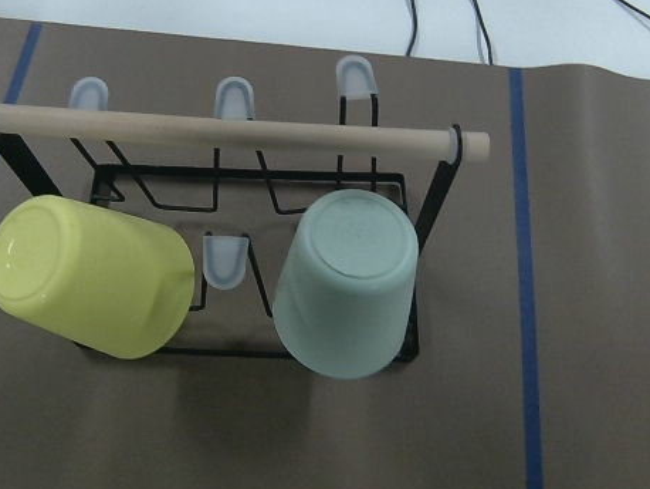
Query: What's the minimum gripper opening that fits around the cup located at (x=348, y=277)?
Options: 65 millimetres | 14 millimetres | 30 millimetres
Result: 65 millimetres
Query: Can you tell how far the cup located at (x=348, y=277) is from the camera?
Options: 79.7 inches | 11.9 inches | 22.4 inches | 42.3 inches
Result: 11.9 inches
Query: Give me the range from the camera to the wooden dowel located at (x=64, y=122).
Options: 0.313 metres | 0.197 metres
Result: 0.313 metres
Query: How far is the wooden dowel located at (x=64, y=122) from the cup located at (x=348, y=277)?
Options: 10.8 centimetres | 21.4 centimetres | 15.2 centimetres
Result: 15.2 centimetres
